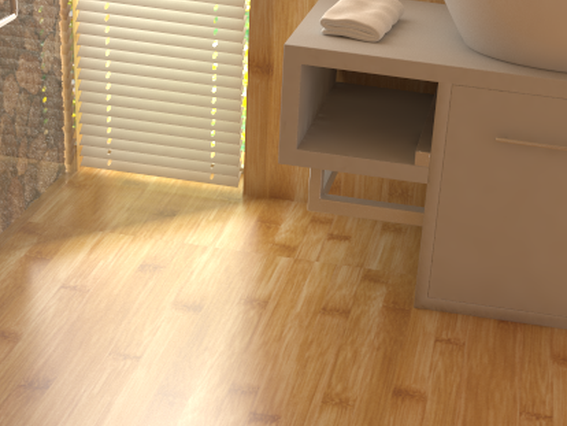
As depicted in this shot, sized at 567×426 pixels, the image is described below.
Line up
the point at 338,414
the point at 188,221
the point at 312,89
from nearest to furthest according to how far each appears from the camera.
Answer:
1. the point at 338,414
2. the point at 312,89
3. the point at 188,221

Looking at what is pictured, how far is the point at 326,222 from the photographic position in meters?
3.12

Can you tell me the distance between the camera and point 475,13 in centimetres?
249

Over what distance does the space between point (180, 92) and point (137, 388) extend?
1.02m

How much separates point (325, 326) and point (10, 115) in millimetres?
876

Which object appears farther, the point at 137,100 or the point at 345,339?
the point at 137,100

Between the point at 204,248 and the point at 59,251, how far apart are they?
334 millimetres

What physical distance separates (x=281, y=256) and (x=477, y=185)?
57 centimetres

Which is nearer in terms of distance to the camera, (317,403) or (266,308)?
(317,403)

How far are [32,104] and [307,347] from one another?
0.94 metres

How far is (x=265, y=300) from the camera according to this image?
2.73 meters

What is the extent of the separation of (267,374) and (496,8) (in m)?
0.87

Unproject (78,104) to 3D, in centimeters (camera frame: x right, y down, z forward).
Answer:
(-53, -28, 329)

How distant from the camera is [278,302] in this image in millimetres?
2723

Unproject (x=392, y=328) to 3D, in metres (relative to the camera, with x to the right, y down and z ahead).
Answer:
(0.24, 0.25, 2.64)

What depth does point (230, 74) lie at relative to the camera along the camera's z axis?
10.3 ft

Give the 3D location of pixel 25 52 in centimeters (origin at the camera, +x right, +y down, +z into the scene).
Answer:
(-59, -37, 290)

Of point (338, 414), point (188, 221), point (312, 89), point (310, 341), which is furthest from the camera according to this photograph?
point (188, 221)

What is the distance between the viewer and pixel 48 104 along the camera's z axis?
308cm

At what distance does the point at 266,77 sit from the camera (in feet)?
10.2

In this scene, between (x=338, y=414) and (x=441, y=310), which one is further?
(x=441, y=310)

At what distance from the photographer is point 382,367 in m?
2.49

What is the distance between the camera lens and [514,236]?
2606mm
